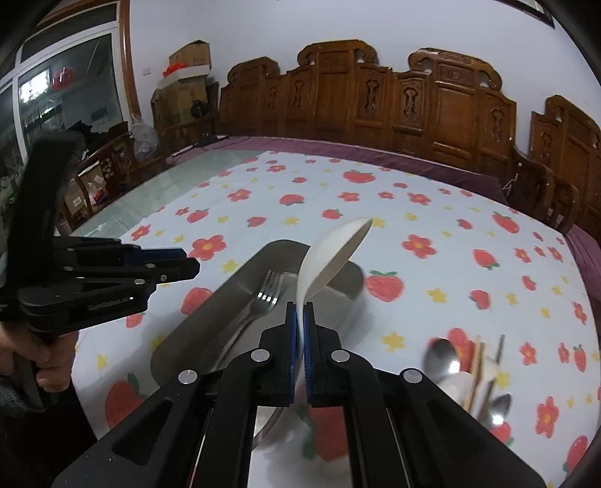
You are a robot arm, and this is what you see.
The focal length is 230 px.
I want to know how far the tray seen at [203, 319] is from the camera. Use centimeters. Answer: 21.3 centimeters
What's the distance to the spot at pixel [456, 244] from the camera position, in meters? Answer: 0.326 meters
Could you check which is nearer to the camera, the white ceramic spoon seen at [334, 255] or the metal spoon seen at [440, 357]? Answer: the white ceramic spoon
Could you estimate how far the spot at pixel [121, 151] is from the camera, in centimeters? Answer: 97.4 centimeters
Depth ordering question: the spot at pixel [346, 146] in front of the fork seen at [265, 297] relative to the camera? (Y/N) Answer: N
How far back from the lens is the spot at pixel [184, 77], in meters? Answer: 1.303 meters
